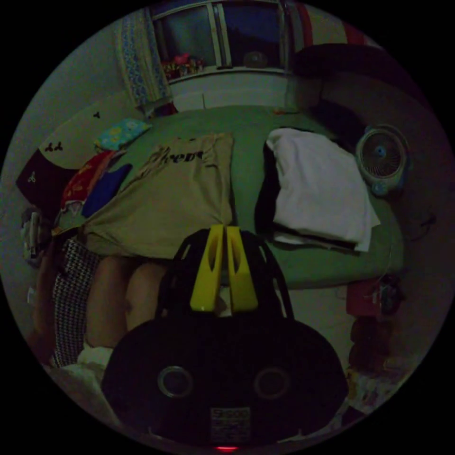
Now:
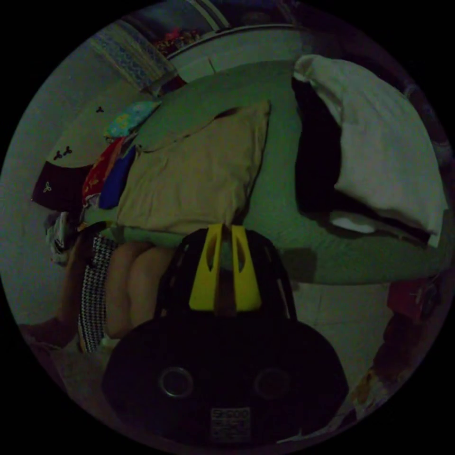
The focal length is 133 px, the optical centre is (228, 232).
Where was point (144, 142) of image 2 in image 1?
[132, 162]
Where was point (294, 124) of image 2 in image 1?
[259, 175]
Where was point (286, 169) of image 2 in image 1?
[249, 206]
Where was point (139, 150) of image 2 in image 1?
[131, 169]
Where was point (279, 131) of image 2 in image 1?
[248, 180]
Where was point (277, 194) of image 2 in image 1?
[243, 221]
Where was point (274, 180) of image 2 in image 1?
[241, 213]
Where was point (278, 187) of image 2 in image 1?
[244, 218]
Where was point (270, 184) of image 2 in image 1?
[239, 215]
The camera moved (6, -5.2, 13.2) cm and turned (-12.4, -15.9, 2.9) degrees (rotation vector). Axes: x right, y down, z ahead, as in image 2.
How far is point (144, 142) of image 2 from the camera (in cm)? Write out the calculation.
Match in image 1: (132, 162)
Lens distortion: too large to triangulate
Estimated depth ≈ 62.6 cm
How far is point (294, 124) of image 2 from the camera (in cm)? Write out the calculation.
Match in image 1: (259, 175)
Lens distortion: too large to triangulate
Estimated depth ≈ 25.0 cm
